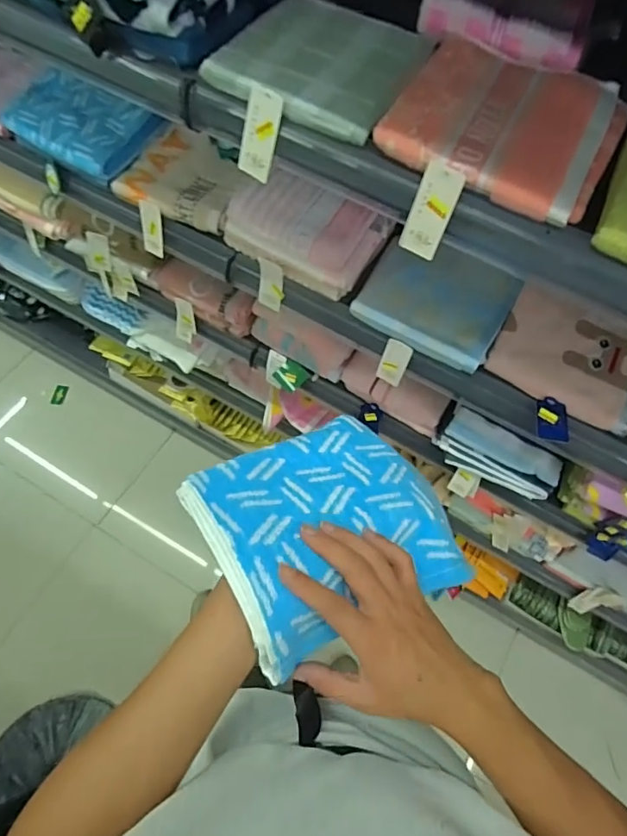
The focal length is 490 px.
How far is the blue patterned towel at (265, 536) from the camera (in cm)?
41.3
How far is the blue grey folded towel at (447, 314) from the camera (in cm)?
66.5
